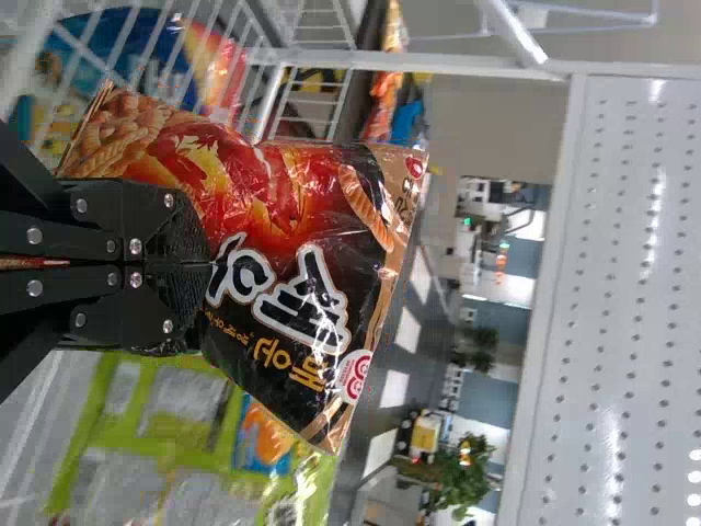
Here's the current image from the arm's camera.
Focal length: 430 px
Tell me the depth offset from pixel column 654, row 493 to pixel column 79, row 25. Use meters. Digits only. -> 0.118
Which is nearer in depth, pixel column 105, row 313 or pixel column 62, row 431? -> pixel column 105, row 313
How far back from the lens is pixel column 611, row 52? Use meters. Digits only. -> 1.653
Looking at this photo, what's the depth of pixel column 508, row 510? Use meters. Digits only. -> 0.345
Guess how far pixel column 152, row 335 is from the lens. Use meters. Digits only. -> 0.139
how far away is pixel column 654, row 493 from pixel column 79, row 25
Use meters. Digits only. -> 0.675
